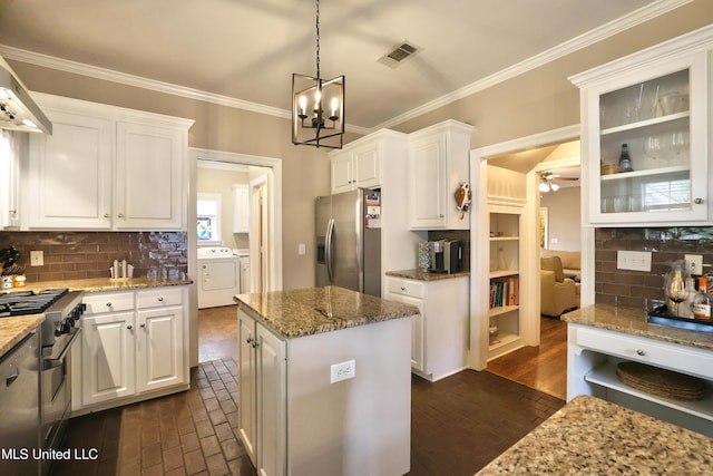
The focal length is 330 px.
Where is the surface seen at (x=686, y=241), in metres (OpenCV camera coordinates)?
(1.92, 0.02, 1.91)

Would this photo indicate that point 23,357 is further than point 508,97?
No

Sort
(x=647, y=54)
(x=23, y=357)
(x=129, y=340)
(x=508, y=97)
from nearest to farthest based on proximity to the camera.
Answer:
(x=23, y=357)
(x=647, y=54)
(x=129, y=340)
(x=508, y=97)

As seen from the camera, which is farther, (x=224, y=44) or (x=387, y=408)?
(x=224, y=44)

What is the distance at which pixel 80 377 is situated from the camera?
2293 millimetres

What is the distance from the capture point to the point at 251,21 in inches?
88.2

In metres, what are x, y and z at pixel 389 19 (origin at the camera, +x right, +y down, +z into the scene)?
(0.22, -1.48, 2.22)

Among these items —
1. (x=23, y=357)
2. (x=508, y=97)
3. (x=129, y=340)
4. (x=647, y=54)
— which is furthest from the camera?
(x=508, y=97)

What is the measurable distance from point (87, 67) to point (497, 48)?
3.40m

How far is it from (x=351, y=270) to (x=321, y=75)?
6.18ft

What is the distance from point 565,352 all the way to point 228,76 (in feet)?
14.4

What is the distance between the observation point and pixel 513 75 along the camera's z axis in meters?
2.87

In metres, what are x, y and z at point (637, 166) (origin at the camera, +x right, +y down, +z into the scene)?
(1.67, -0.42, 1.95)

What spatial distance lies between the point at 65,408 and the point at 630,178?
12.1 ft

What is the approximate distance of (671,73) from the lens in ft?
5.65

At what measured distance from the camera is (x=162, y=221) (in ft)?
9.20

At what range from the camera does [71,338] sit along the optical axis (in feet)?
6.62

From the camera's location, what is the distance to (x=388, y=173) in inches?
130

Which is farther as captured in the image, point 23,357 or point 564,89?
point 564,89

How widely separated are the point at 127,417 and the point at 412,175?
314cm

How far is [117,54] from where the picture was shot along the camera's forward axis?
262 centimetres

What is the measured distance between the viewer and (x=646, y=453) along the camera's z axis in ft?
2.20

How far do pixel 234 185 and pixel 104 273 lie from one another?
3.94 meters
